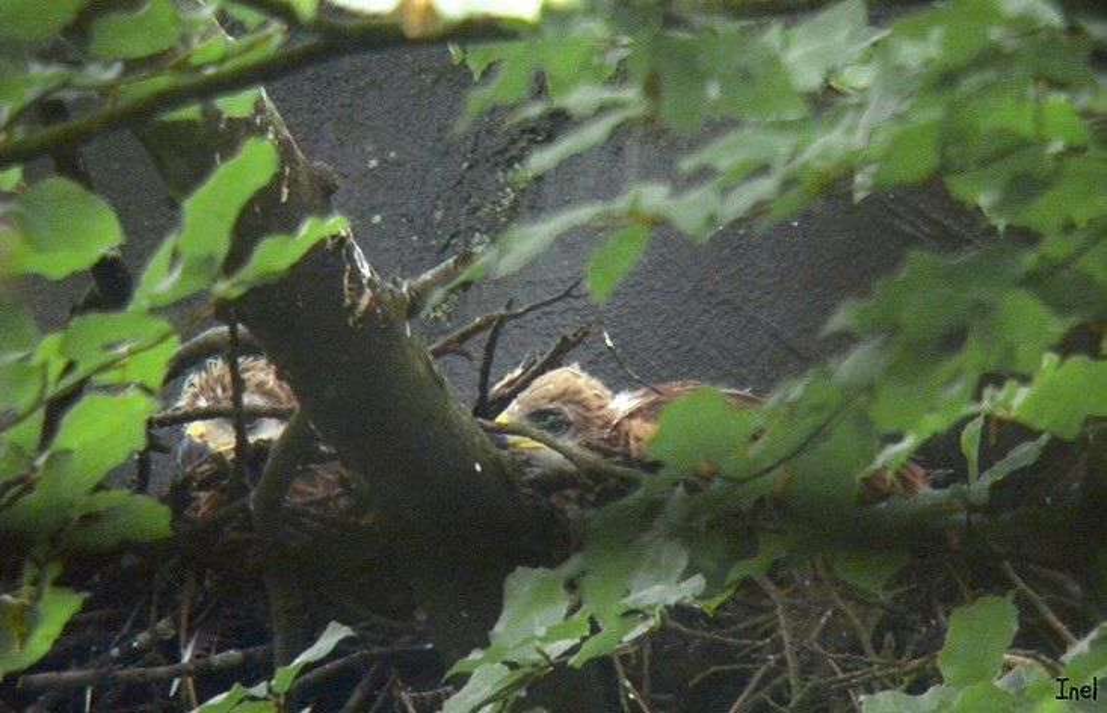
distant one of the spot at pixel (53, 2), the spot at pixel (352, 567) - The spot at pixel (352, 567)
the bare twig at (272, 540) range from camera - 7.2 feet
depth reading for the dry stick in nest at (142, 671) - 7.5 feet
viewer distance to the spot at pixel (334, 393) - 6.6 feet
